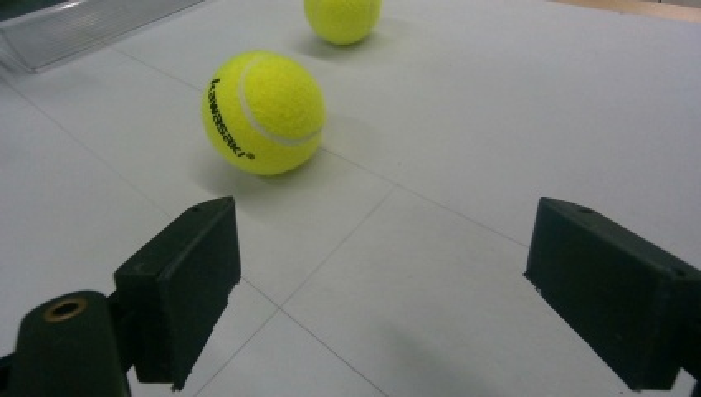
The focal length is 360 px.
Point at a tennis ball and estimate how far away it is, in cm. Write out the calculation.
Pixel: (263, 113)
Edge pixels: (244, 170), (282, 57)
Apparent size = sqrt((282 - 244)^2 + (170 - 57)^2) = 119 px
Actual size: about 6.2 cm
Distance = focal length * actual size / apparent size = 360 * 6.2 / 119 = 18.8 cm
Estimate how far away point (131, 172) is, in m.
0.23
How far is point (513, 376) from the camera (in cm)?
13.3
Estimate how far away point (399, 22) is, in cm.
35.4
